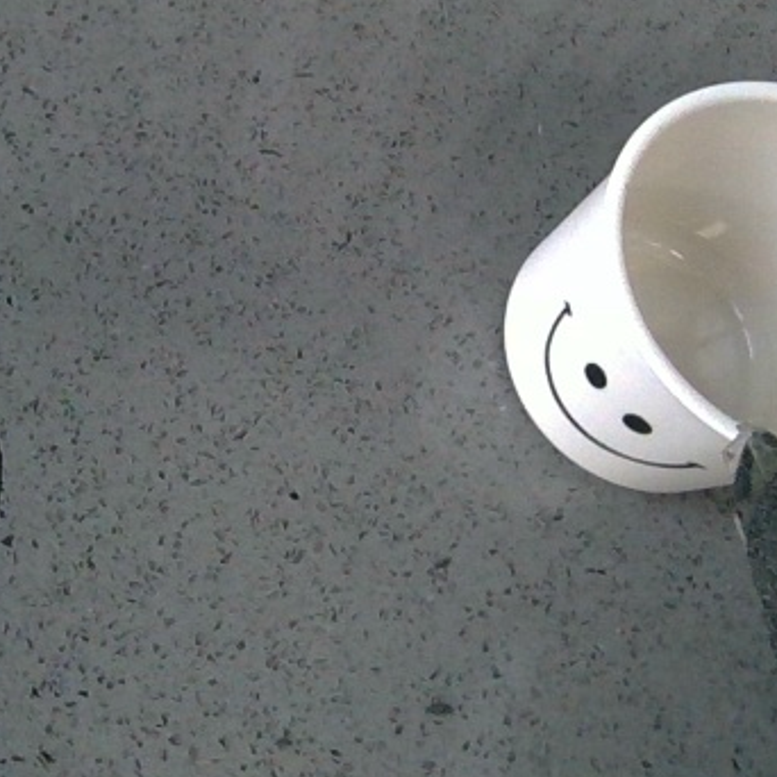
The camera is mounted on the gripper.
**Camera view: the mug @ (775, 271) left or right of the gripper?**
right

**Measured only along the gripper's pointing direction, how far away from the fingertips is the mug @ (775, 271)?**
15.6cm

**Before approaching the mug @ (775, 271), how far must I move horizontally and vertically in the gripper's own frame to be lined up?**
14.1cm right, 6.8cm down

